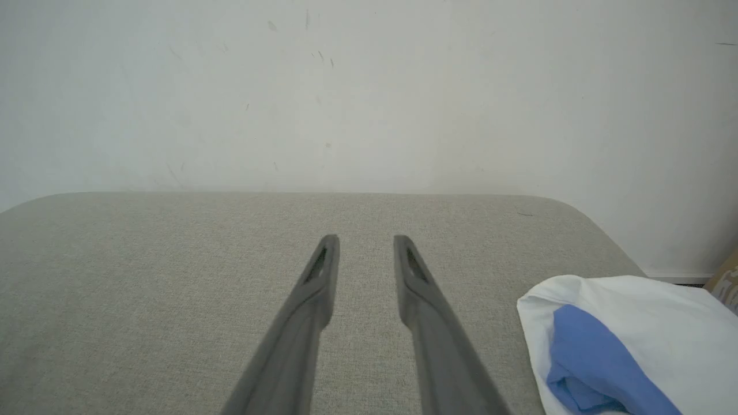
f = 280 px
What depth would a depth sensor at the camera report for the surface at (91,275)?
Roughly 31.5 cm.

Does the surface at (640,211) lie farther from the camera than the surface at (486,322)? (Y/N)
Y

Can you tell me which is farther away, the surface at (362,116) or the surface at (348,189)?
The farther one is the surface at (348,189).

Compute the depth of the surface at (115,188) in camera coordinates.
It's 72.0 cm away.

